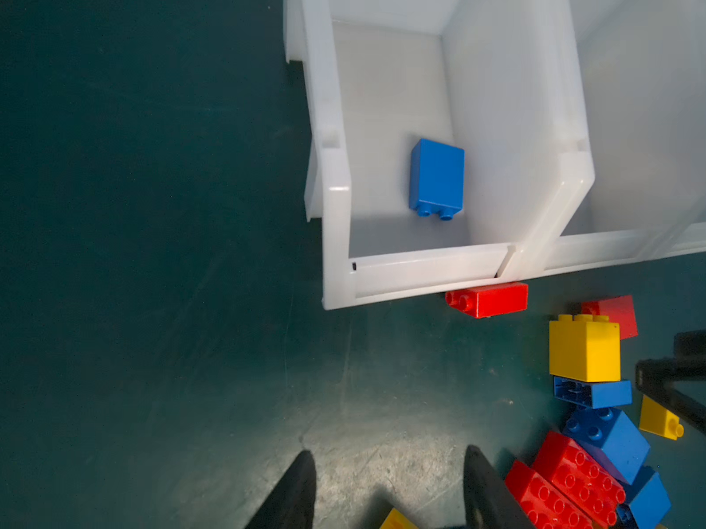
Rotate the picture 270 degrees clockwise. Does the long red lego near (562,463) end up below or above the blue brick near (435,158)? Answer: above
If this photo were flipped left to right, would the long red lego near (562,463) appear to the left or right of the blue brick near (435,158)? Answer: left
Were the yellow brick near (583,336) moved across to the gripper's other side, would it appear left of the gripper in the image? Answer: yes
If the gripper sweeps from the far right of the camera view to the far left, does it pass the yellow brick near (583,336) after or before passing its current position? Answer: before
